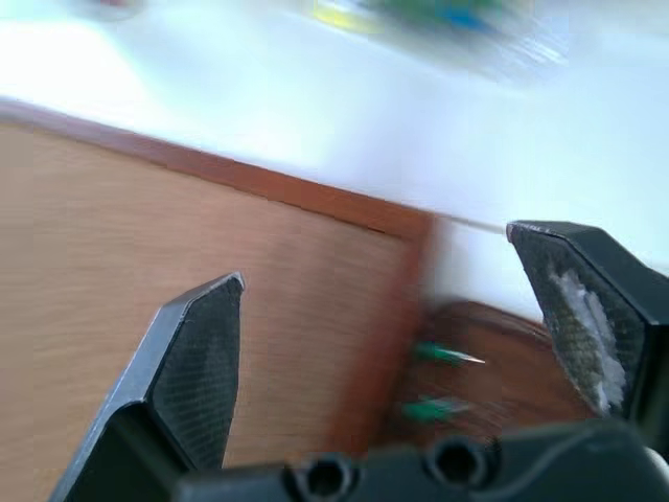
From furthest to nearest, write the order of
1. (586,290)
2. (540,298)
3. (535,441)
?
(540,298)
(586,290)
(535,441)

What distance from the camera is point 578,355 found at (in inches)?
2.95

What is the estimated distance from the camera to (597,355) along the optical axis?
6.9 cm

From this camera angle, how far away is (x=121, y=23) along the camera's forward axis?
357mm

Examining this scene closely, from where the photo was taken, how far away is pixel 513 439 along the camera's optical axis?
0.157ft

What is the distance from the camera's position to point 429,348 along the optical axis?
18.3cm

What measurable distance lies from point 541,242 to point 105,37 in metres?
0.395

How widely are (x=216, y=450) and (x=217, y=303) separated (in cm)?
2.9

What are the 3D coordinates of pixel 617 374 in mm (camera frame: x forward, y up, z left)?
(64, -20, -45)

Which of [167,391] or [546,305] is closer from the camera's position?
[167,391]

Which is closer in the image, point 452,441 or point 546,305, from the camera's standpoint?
point 452,441

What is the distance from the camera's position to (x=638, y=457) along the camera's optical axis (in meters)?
0.042

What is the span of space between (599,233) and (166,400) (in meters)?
0.079

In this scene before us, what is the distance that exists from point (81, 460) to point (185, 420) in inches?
0.63

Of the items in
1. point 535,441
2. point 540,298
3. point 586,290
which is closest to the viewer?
point 535,441

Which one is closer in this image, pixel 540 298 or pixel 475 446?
pixel 475 446

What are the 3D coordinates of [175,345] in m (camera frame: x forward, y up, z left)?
(0.068, -0.016, 0.025)

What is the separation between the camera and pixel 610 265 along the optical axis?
0.217 ft

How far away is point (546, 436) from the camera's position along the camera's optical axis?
4.7cm

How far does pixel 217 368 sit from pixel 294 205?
0.484 ft

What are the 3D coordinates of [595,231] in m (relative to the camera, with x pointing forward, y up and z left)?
(0.075, 0.003, -0.049)

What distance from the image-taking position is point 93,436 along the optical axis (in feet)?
0.186

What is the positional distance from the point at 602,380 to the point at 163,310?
0.078 m
